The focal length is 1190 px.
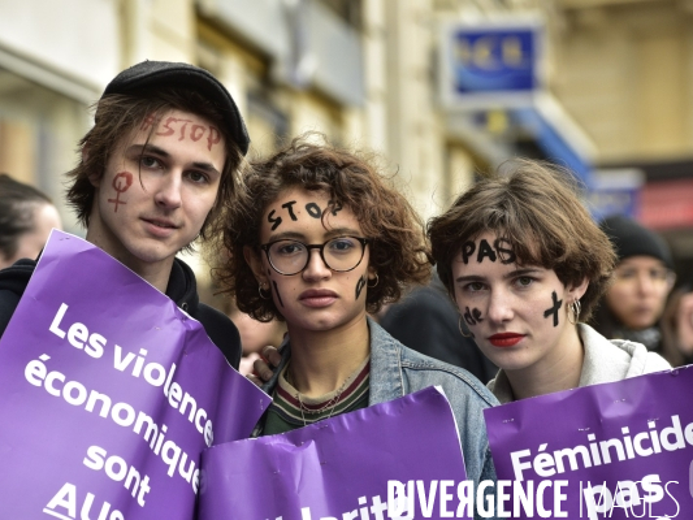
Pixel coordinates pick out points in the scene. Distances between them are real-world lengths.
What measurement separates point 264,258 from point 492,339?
65 centimetres

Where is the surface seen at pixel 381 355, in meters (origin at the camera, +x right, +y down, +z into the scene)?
(0.09, 0.25, 3.08)

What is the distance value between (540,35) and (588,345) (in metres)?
14.3

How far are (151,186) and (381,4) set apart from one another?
46.4 ft

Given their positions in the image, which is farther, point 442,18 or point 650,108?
point 650,108

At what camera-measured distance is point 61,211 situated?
843cm

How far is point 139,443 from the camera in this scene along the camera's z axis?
2693mm

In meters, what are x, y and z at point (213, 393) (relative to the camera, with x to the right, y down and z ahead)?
(-0.32, 0.33, 2.91)

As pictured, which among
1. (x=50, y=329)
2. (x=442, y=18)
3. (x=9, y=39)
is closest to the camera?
(x=50, y=329)

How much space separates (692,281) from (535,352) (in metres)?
3.64

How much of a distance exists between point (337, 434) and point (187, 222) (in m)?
0.66

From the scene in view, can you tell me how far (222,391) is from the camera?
295 cm

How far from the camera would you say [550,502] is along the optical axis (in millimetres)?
2780

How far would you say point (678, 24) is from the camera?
36721 millimetres

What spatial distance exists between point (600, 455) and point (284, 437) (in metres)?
0.74

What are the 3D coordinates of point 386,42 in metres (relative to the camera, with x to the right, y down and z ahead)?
(0.57, -3.10, 16.99)

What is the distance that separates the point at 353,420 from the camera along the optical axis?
2785mm

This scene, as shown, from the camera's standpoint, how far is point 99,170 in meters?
3.05

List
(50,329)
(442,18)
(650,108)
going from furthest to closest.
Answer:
(650,108), (442,18), (50,329)

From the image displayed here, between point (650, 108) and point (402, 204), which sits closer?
point (402, 204)

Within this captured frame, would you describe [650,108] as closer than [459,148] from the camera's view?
No

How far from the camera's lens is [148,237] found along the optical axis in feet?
9.61

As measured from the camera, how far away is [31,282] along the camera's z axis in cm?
265
